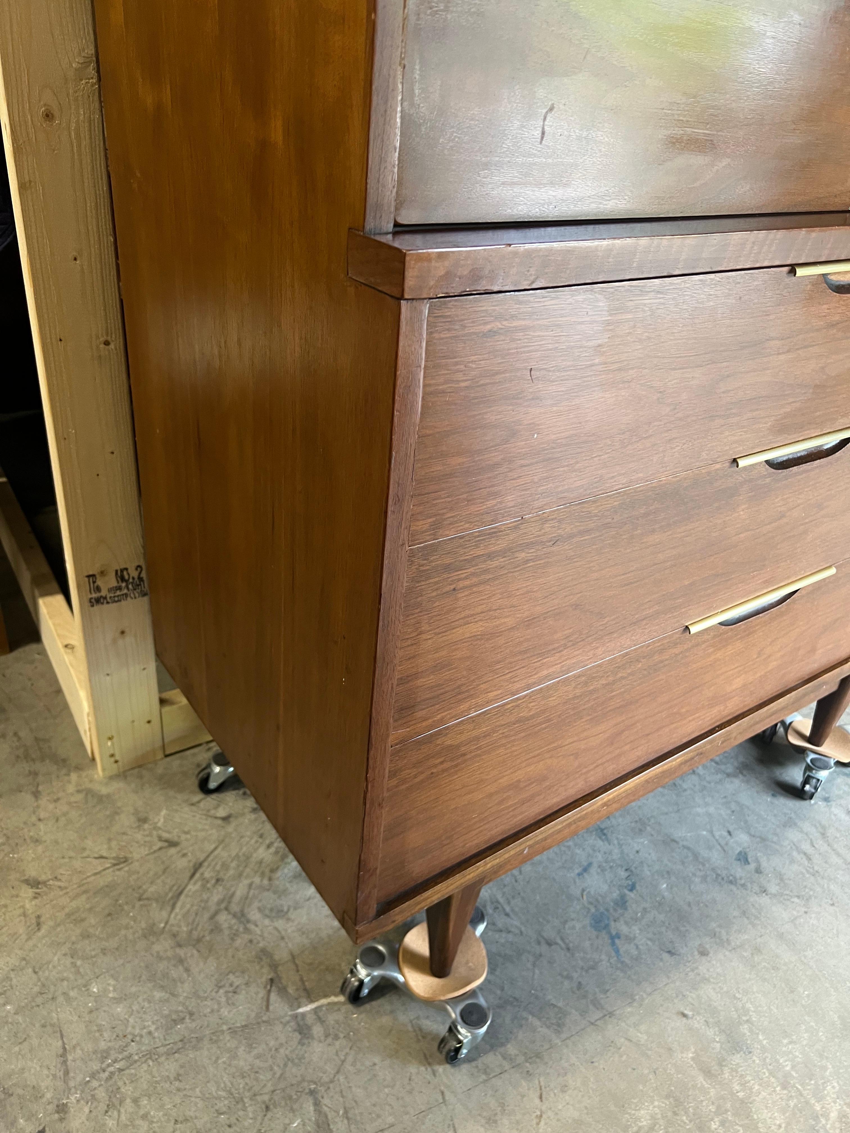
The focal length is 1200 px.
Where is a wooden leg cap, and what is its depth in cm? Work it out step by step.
Position in the image: (448, 983)
Opposite edges: (399, 963), (486, 969)
Apparent span = sqrt((486 - 399)**2 + (969 - 963)**2) = 87 px
Actual span ~ 9.3 cm
Distance = focal length * actual span / apparent span = 1200 * 9.3 / 87 = 128.3 cm
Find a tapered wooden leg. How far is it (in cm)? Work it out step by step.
Position in the image: (449, 928)
Opposite edges: (432, 974), (468, 885)
Apparent span = sqrt((468 - 432)**2 + (974 - 885)**2) = 96 px
Actual span ~ 9.8 cm
Distance = focal length * actual span / apparent span = 1200 * 9.8 / 96 = 122.5 cm
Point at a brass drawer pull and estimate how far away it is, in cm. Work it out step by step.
Position in the image: (758, 603)
Opposite edges: (688, 632), (834, 570)
Apparent span = sqrt((834 - 688)**2 + (632 - 570)**2) = 159 px
Actual span ~ 16.2 cm
Distance = focal length * actual span / apparent span = 1200 * 16.2 / 159 = 122.3 cm
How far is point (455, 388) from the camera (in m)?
0.869
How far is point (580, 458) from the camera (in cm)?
96.3
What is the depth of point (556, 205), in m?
0.902
